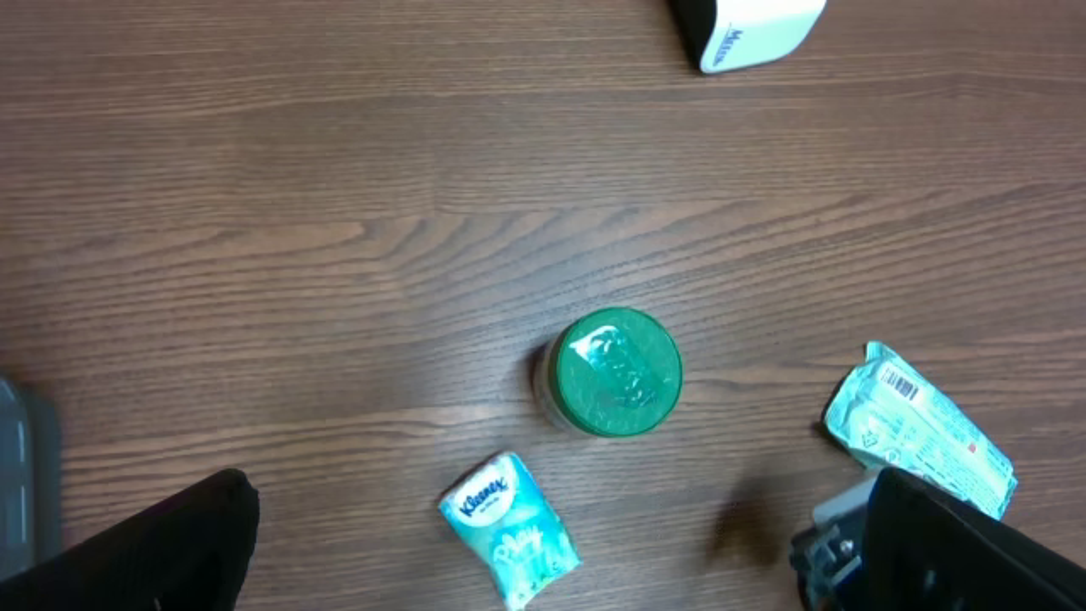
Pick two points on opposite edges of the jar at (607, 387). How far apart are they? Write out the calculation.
True size ≈ 6.2 cm
Endpoints: (607, 309), (607, 437)
Apparent size = 437 - 309 = 128 px
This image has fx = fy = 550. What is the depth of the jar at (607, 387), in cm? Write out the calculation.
Depth = focal length * true size / apparent size = 550 * 6.2 / 128 = 26.6 cm
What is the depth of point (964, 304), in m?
0.41
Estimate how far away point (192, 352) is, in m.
0.33
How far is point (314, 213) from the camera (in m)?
0.35
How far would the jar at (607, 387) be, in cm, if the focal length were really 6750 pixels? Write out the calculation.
Depth = focal length * true size / apparent size = 6750 * 6.2 / 128 = 327.0 cm
